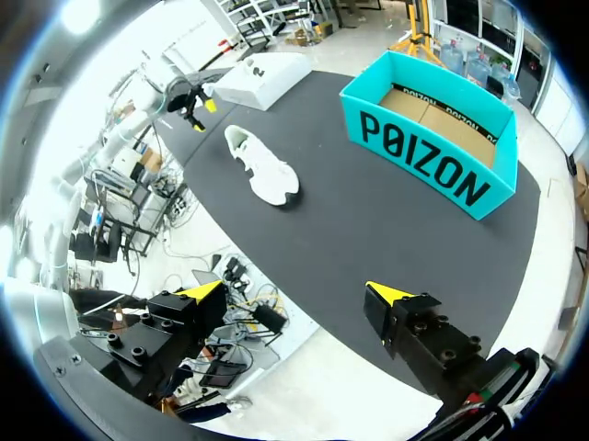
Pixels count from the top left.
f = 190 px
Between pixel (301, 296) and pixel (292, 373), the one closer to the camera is pixel (301, 296).
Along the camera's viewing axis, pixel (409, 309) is 6.3 centimetres out.
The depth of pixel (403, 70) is 38.9 centimetres.
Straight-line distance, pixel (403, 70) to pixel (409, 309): 63.6 centimetres.
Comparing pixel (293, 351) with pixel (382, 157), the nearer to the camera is pixel (382, 157).
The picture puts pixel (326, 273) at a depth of 40.3 centimetres.
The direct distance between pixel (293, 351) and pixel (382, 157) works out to 109.5 centimetres.
